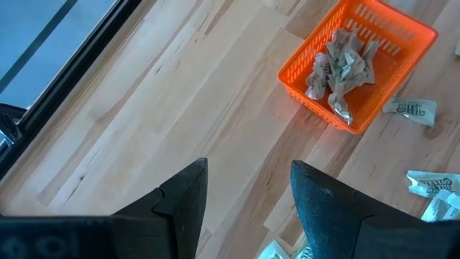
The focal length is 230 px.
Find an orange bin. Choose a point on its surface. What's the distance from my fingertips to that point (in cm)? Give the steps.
Where the fingertips would meet: at (253, 172), depth ≈ 11.0 cm
Orange bin: at (406, 37), depth ≈ 28.2 cm
Ahead = object depth − fingertip depth = 28.2 − 11.0 = 17.2 cm
Right of the fingertips ≈ 20.4 cm
Down from the fingertips ≈ -13.4 cm
Straight-line distance = √(ahead² + right² + down²) = √(17.2² + 20.4² + (-13.4)²) = 29.9 cm
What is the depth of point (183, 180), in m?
0.082
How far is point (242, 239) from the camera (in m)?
0.295
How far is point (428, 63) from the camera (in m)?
0.309
